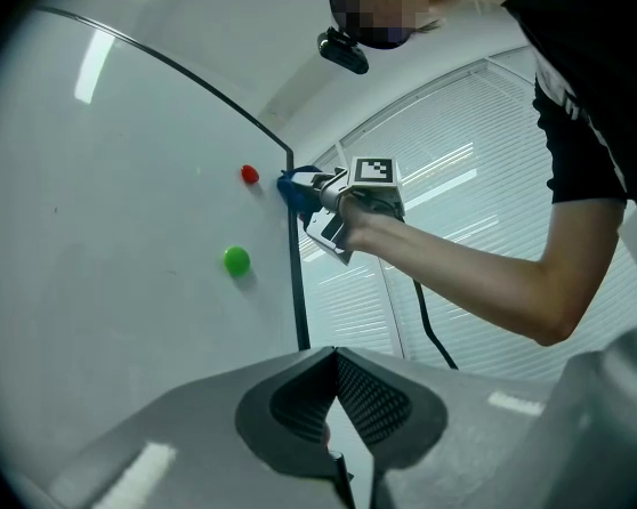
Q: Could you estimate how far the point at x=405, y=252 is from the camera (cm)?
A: Roughly 21 centimetres from the viewpoint.
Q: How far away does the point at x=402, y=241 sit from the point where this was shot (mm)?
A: Close to 211 millimetres.
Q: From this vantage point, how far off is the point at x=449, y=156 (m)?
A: That's 0.55 metres.
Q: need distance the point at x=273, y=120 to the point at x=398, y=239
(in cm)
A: approx 204 centimetres
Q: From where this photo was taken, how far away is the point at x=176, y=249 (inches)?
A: Its depth is about 5 inches.
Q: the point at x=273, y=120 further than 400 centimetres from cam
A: No
